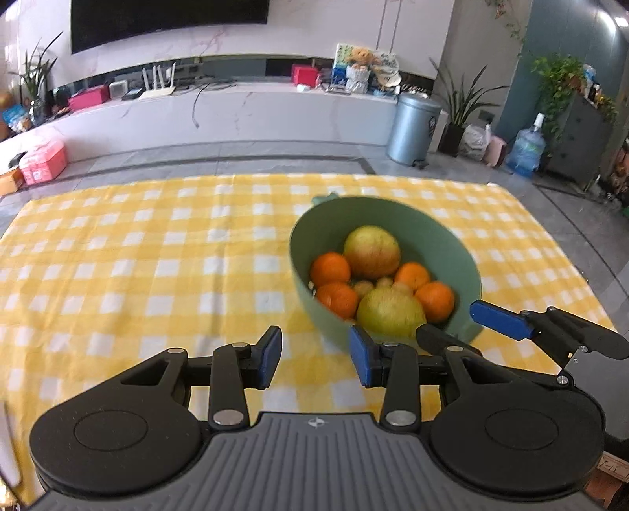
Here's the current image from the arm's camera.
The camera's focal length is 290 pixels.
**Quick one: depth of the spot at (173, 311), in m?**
0.290 meters

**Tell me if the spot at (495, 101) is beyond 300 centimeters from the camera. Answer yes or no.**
no

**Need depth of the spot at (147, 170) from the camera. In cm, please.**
125.8 centimeters

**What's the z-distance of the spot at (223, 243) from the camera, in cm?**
37.1 centimeters

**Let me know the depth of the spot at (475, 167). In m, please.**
1.823 meters

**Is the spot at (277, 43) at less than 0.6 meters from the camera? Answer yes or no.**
no

